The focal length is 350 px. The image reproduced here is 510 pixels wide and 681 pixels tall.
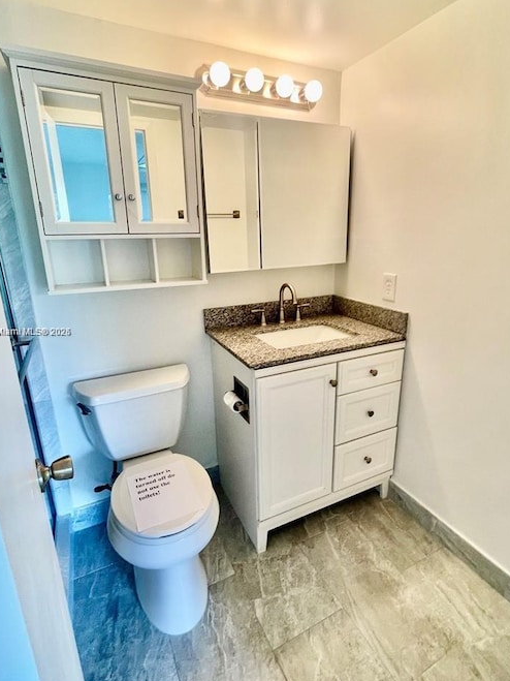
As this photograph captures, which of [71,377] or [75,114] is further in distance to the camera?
[71,377]

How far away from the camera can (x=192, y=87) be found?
4.46ft

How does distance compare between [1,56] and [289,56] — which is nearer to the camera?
[1,56]

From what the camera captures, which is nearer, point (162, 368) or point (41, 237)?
point (41, 237)

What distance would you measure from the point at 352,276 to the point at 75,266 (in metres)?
1.35

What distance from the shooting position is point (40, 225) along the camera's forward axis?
50.2 inches

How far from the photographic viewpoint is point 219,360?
173 centimetres

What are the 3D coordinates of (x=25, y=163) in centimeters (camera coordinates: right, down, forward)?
(-86, -67, 134)

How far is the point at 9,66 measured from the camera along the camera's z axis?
117cm

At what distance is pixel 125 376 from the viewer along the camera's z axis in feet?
5.23

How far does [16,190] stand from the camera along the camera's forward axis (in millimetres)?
1349

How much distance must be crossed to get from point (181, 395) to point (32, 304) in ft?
2.32

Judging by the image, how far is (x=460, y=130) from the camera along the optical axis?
125 centimetres

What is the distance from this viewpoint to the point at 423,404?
160 centimetres

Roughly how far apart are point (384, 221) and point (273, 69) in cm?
89

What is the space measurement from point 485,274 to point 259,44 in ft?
4.43

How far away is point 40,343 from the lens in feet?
4.93

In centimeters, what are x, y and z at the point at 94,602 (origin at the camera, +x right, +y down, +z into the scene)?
(-61, 100, 140)

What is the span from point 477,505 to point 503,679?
519mm

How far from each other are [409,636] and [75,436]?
1.53 metres

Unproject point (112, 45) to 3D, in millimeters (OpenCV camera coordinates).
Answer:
(-560, -1161, 1378)
